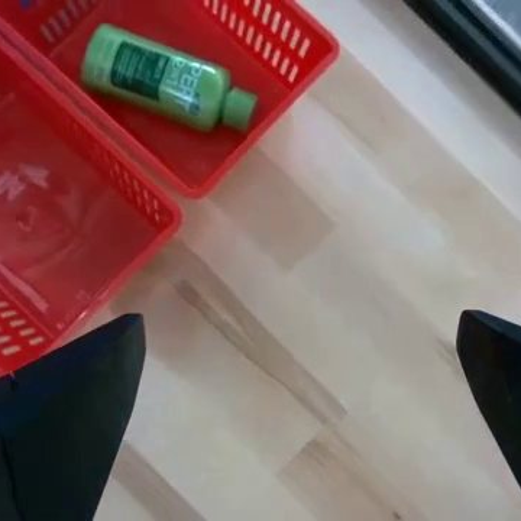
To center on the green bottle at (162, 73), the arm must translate left.
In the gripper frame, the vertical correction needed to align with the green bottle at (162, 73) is 61 mm up.
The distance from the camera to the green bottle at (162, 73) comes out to 259 mm.
